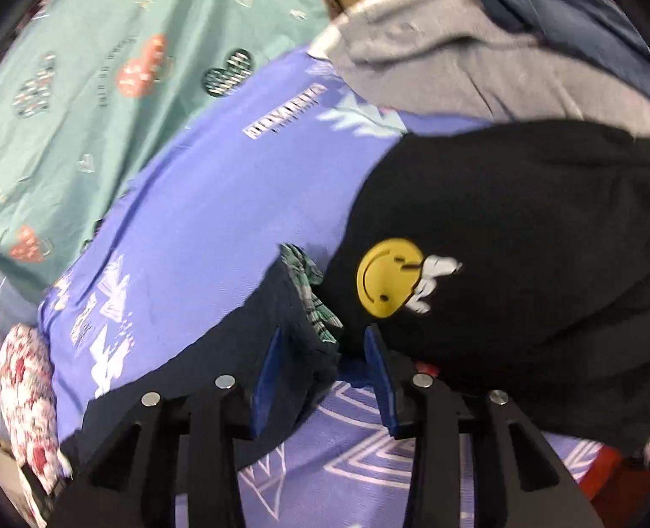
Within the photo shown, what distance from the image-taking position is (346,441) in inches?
5.48

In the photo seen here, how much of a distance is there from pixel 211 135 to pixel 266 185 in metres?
0.234

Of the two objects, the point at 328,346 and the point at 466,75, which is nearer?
the point at 328,346

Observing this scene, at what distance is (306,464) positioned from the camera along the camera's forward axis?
139 millimetres

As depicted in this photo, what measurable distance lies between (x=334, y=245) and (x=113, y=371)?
1.311 feet

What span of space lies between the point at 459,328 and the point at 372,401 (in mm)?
87

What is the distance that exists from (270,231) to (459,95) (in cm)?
28.6

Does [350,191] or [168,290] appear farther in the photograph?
[168,290]

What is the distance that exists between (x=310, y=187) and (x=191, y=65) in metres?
0.508

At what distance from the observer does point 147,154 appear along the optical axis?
0.488 m

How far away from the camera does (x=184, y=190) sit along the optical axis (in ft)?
1.306

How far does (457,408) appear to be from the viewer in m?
0.062

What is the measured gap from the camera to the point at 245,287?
25.7 cm

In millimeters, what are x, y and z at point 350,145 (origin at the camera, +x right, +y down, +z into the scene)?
(32, -153, 312)

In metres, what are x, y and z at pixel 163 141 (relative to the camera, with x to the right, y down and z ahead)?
(-0.395, -0.300, 0.499)

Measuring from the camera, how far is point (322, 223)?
0.846ft

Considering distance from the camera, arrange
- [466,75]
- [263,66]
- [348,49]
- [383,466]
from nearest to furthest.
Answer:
[383,466] < [466,75] < [348,49] < [263,66]

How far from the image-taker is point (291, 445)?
6.08 inches

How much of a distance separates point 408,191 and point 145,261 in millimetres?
414

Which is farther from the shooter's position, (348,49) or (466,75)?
(348,49)

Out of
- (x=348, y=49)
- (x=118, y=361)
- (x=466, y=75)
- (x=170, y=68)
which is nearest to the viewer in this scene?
(x=466, y=75)

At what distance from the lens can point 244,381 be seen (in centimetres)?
7.9

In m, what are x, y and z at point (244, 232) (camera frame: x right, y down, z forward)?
(-0.096, -0.037, 0.301)
